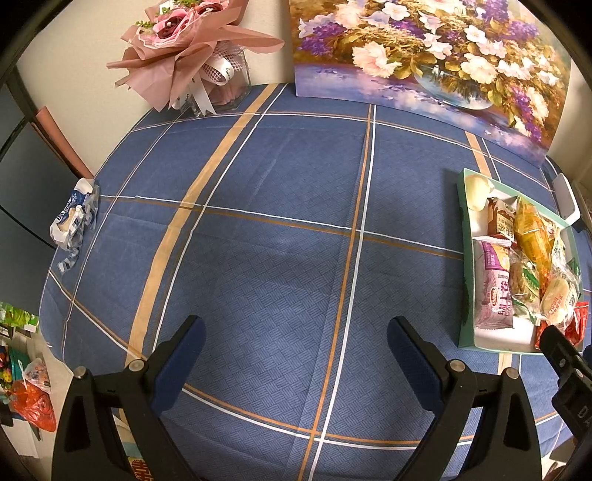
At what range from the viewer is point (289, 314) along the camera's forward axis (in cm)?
21.5

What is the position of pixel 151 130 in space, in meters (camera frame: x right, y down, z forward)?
(-0.363, -0.313, 0.427)

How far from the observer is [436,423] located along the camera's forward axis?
41 mm

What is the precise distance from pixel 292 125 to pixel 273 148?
0.067 metres

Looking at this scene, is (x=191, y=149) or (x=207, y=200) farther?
(x=191, y=149)

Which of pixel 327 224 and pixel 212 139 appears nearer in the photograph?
pixel 327 224

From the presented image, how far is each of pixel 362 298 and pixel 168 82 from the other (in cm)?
45.1

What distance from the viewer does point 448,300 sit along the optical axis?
19.9 cm

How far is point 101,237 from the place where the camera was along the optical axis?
295mm

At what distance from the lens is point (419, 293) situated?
0.207 m

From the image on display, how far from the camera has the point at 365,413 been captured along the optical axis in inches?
6.52

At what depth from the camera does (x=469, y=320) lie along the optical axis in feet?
0.540

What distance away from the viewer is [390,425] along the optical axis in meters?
0.155

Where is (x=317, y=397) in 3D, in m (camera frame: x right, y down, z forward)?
(0.020, 0.132, 0.179)

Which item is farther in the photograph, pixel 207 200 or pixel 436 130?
pixel 436 130

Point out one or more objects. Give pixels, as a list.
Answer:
- crumpled blue-and-white wrapper (74,218)

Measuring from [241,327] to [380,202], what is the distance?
212 millimetres

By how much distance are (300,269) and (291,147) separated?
0.194 meters
